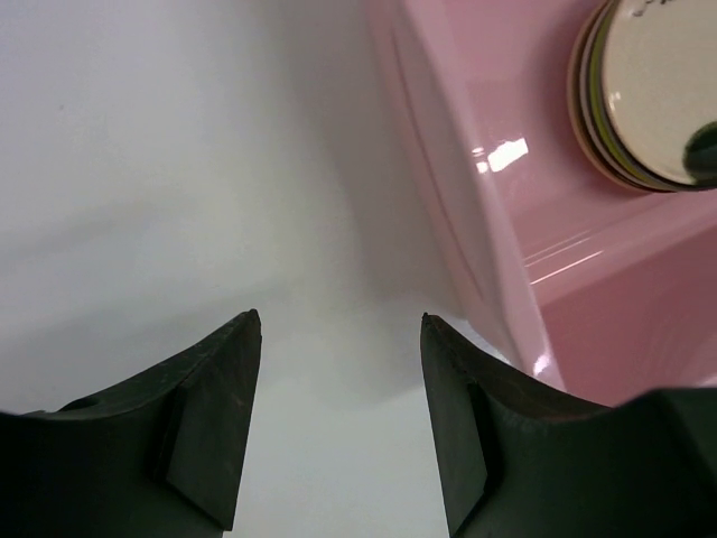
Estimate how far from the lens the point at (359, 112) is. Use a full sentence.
Looking through the camera, the point at (359, 112) is about 298 millimeters away.
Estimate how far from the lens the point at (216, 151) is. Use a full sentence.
The scene depth at the point at (216, 151) is 286 millimeters.
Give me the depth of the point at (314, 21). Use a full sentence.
The point at (314, 21) sits 286 millimeters from the camera.
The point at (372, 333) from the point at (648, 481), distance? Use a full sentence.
The vector from the point at (372, 333) to the point at (648, 481) has a length of 282 millimeters.
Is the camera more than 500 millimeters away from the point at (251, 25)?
No.
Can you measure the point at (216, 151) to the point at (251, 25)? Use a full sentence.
Taking depth into account, the point at (216, 151) and the point at (251, 25) are 84 millimeters apart.
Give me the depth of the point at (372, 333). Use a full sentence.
Judging by eye, the point at (372, 333) is 320 millimeters from the camera.
